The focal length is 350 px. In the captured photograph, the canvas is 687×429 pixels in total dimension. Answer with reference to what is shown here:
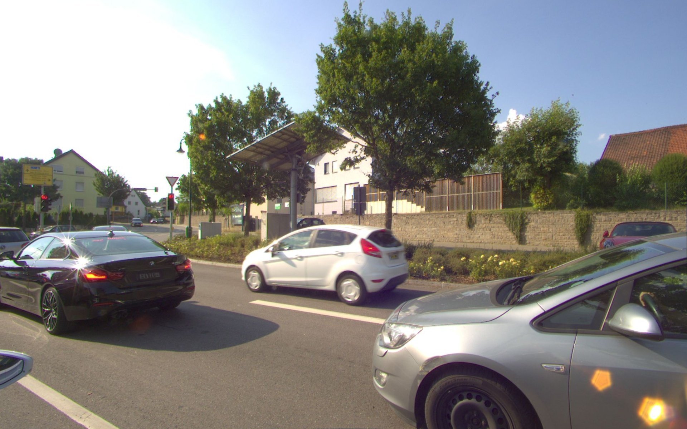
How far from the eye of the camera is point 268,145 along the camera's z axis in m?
14.3

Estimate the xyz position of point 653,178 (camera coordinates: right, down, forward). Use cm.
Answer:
(1581, -208, 1793)

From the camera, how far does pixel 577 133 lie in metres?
21.5

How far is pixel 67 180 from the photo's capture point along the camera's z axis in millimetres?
58552

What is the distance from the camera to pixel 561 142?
20.1m

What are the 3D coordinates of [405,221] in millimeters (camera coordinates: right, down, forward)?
(4865, 20, 27493)

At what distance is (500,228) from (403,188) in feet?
38.0

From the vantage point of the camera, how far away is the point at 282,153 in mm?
15101

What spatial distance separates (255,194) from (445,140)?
38.6 feet

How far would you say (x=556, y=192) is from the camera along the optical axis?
70.1 feet

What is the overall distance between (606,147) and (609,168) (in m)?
21.7

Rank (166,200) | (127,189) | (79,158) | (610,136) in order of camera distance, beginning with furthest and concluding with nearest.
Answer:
(79,158)
(127,189)
(610,136)
(166,200)

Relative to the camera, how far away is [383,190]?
10812 millimetres

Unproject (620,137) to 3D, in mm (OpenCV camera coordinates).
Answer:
(28941, -8378, 36791)

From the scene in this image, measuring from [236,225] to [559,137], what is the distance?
41897 mm

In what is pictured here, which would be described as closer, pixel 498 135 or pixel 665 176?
pixel 498 135

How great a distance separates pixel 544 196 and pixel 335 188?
79.7ft

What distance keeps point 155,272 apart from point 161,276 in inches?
3.8

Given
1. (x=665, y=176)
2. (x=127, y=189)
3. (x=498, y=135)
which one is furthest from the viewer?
(x=127, y=189)

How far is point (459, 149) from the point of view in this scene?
30.5ft

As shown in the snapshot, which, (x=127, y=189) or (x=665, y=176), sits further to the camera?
(x=127, y=189)

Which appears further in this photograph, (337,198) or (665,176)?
(337,198)

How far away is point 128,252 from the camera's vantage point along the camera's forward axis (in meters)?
5.29
